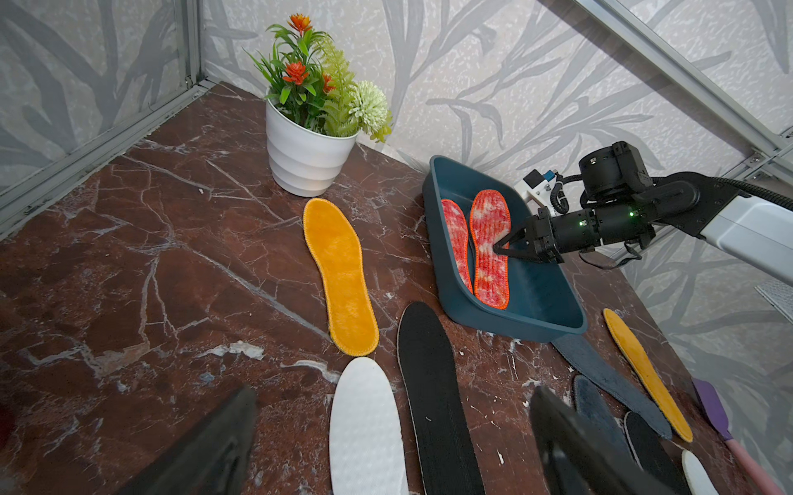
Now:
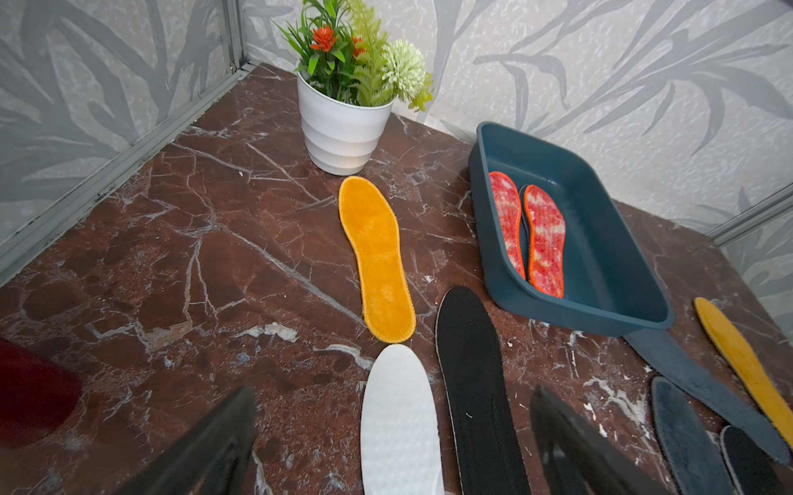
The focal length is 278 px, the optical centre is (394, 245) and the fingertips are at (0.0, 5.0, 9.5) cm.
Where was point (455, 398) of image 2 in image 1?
[416, 404]
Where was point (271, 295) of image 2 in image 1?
[235, 314]
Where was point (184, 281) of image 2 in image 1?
[139, 301]
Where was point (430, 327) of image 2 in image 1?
[391, 340]
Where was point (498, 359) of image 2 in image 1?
[452, 367]
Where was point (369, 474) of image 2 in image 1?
[339, 483]
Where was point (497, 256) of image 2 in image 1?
[450, 274]
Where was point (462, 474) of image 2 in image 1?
[424, 474]
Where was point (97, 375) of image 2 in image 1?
[35, 406]
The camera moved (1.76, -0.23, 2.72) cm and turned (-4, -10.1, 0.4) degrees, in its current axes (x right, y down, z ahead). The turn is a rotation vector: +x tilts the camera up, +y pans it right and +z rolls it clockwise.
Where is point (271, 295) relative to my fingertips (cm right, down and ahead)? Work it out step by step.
In image 1: (235, 314)
Lens distortion: small
With the camera's turn undone = (235, 314) rotated by (4, 10.1, -0.4) degrees = (297, 290)
Disparity in x = 297 − 271 = 26 px
Pixels from centre = 297 − 394 = -97 px
Depth = (focal length × move right − pixels from centre × move ahead) ÷ disparity = (278 × 1.76 − (-97) × 2.72) ÷ 26 = (489.28 − (-263.84)) ÷ 26 = 753.12 ÷ 26 = 29.0 cm
Right of the camera ≈ -12.9 cm
Down from the camera ≈ 4.9 cm
From the fingertips = (right, down, depth) − fingertips = (-12.9, 4.9, 29.0) − (0.0, 5.0, 9.5) = (-12.9, -0.1, 19.5) cm
Between the fingers? no
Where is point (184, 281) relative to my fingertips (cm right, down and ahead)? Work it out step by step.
In image 1: (139, 301)
Lens distortion: small
With the camera's turn undone = (139, 301) rotated by (4, 10.1, -0.4) degrees = (220, 277)
Disparity in x = 220 − 184 = 36 px
Pixels from centre = 220 − 394 = -174 px
Depth = (focal length × move right − pixels from centre × move ahead) ÷ disparity = (278 × 1.76 − (-174) × 2.72) ÷ 36 = (489.28 − (-473.28)) ÷ 36 = 962.56 ÷ 36 = 26.7 cm
Right of the camera ≈ -20.3 cm
Down from the camera ≈ 3.2 cm
From the fingertips = (right, down, depth) − fingertips = (-20.3, 3.2, 26.7) − (0.0, 5.0, 9.5) = (-20.3, -1.8, 17.2) cm
Between the fingers? no
